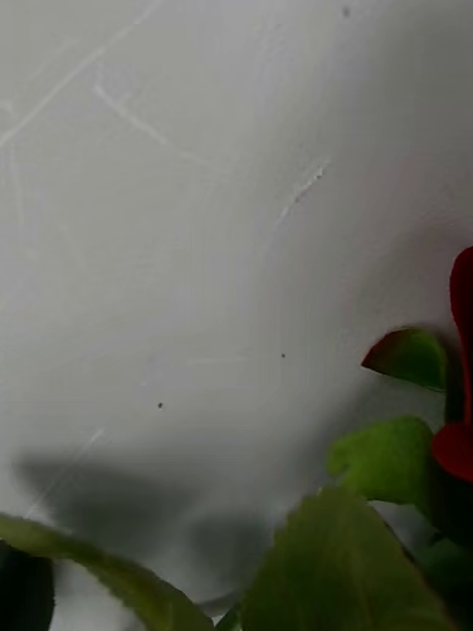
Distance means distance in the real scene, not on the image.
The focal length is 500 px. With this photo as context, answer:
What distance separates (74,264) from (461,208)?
58mm

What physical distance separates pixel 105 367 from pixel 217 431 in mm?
23

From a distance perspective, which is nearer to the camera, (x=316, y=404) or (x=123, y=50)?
(x=123, y=50)

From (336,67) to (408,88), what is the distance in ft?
0.03

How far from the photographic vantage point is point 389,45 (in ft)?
0.21

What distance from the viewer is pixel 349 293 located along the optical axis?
7.7 centimetres

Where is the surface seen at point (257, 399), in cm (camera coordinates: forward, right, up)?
(8.4, 0.3, -1.4)

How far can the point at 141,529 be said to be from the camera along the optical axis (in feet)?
0.32

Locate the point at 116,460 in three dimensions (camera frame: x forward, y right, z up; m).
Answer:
(0.090, -0.022, -0.026)

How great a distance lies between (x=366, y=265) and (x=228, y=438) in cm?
3.9

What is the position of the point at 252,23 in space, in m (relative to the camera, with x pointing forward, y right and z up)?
(0.062, 0.002, 0.037)

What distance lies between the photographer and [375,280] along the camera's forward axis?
77 millimetres

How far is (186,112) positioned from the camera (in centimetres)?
6.6

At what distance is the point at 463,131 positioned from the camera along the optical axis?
0.07 m

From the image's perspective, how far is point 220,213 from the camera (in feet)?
0.23

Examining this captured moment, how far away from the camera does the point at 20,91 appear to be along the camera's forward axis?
64 mm

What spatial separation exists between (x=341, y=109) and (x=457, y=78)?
16 mm

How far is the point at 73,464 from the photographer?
90 mm

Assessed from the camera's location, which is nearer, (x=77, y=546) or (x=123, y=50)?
(x=123, y=50)
